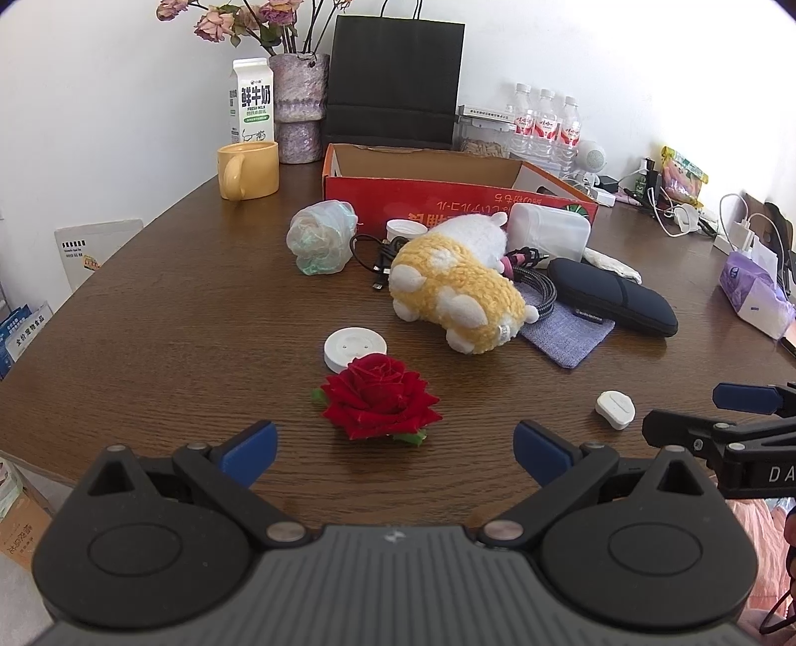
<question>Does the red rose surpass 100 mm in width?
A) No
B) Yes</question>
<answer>A</answer>
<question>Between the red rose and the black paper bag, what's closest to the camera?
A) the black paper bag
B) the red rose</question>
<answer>B</answer>
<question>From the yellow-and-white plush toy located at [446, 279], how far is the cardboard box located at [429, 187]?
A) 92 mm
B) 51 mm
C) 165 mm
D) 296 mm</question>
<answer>C</answer>
